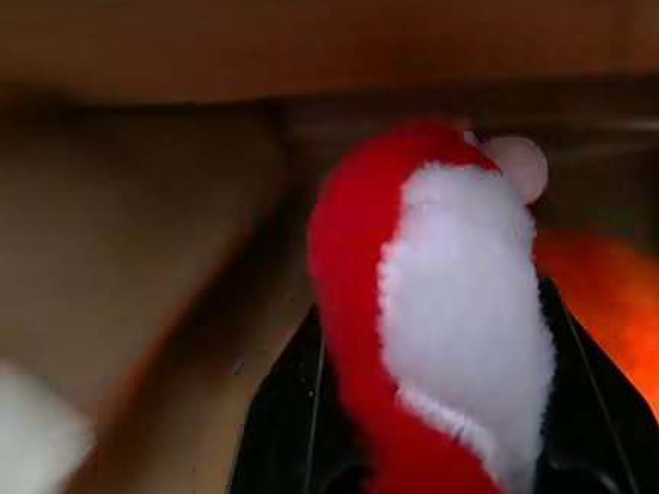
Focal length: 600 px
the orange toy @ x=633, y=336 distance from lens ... 14.5 cm
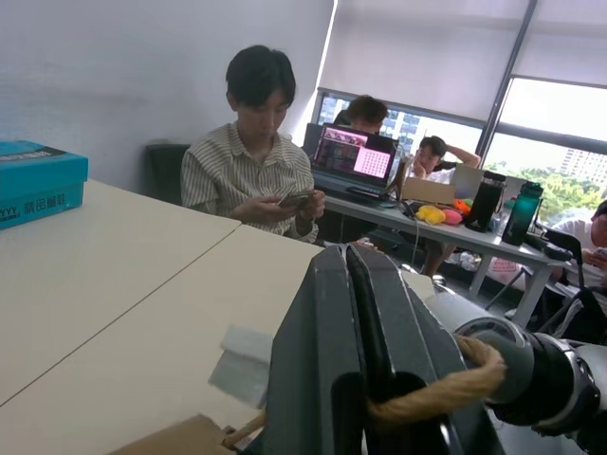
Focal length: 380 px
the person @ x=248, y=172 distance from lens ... 122.6 cm
